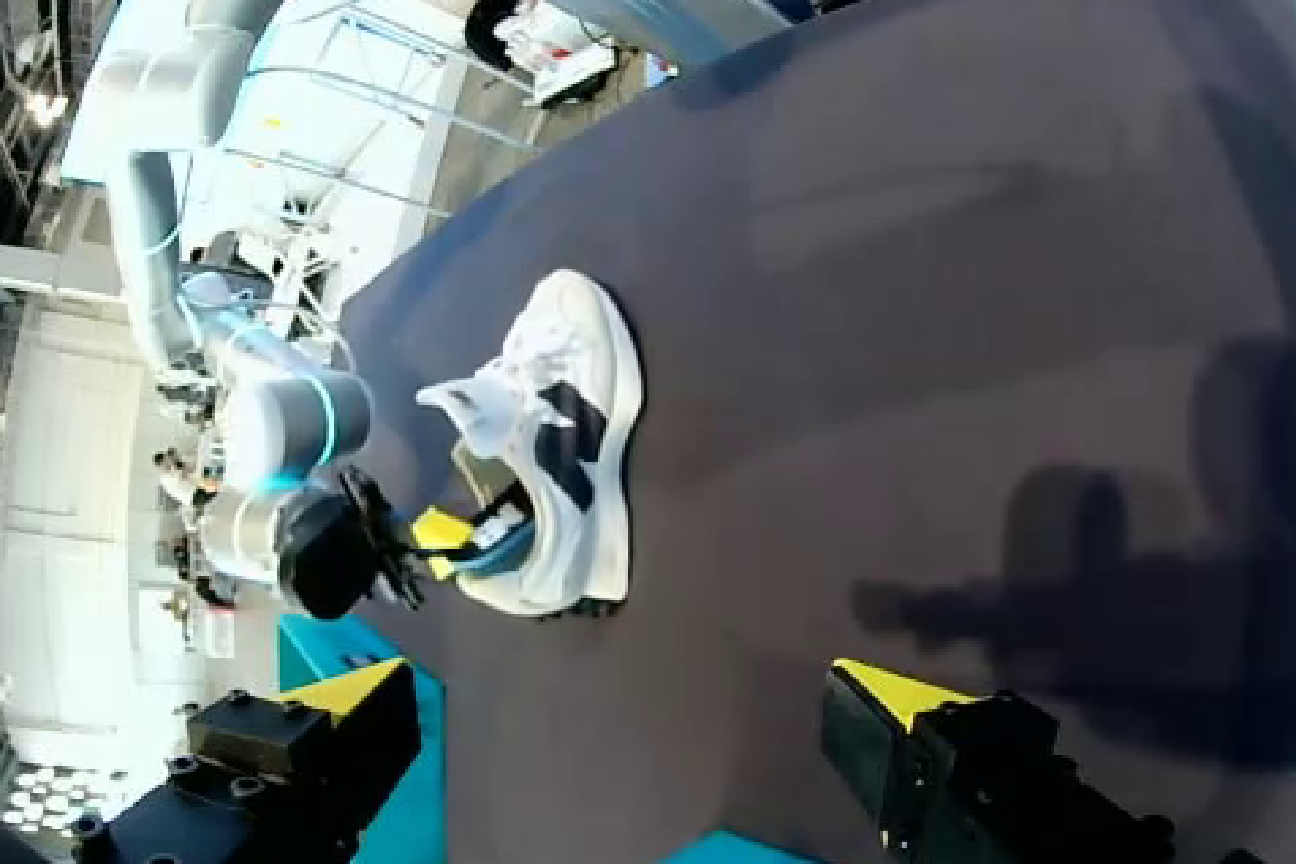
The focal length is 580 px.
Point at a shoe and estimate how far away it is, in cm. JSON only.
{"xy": [552, 406], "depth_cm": 42.4}
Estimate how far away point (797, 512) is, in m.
0.351
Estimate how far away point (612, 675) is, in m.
0.445
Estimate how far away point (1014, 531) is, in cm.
25.2
